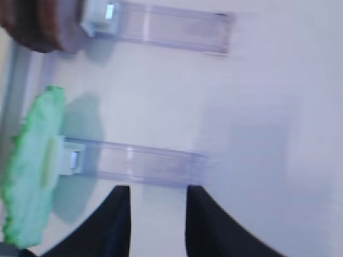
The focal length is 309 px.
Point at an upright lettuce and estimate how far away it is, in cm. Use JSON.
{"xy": [33, 167], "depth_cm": 21.1}
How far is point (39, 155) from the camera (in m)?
0.22
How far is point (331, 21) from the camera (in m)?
0.28
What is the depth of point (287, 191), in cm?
28.3
